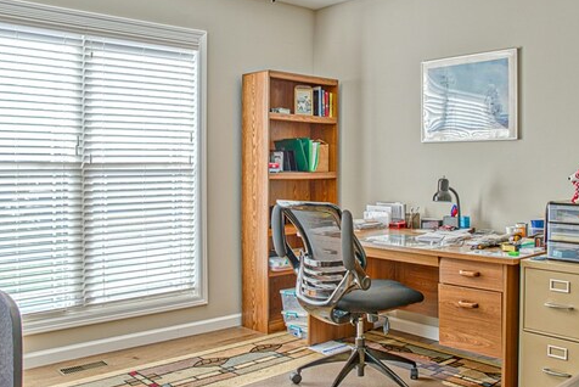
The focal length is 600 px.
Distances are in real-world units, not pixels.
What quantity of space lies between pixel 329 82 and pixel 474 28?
4.04 ft

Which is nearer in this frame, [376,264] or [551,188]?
[551,188]

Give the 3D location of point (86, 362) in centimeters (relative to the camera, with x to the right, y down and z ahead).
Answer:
(-122, 101, 374)

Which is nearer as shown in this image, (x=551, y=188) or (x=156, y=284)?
(x=551, y=188)

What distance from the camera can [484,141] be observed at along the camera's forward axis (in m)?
3.77

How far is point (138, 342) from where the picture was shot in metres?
4.04

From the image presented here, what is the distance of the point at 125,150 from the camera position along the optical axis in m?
3.95

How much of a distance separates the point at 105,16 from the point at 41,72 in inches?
21.3

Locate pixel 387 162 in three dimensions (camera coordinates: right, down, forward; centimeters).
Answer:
(72, -23, 438)

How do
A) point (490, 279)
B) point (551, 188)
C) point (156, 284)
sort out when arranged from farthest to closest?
point (156, 284) > point (551, 188) > point (490, 279)

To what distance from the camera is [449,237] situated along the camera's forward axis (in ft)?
11.1

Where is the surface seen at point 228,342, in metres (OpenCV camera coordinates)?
(-0.41, 0.99, 4.10)

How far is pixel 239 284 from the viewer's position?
4.53 metres

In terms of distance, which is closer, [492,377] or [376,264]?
[492,377]

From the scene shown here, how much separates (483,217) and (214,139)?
1938 millimetres

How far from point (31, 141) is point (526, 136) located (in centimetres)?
292

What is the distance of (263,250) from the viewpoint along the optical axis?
4.27 meters

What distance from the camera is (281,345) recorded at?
13.2 ft

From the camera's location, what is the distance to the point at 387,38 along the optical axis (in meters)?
4.36

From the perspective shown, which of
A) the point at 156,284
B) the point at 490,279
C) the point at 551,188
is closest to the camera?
the point at 490,279

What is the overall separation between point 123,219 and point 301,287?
4.60 ft

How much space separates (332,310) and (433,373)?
0.82m

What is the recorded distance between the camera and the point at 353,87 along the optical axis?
462cm
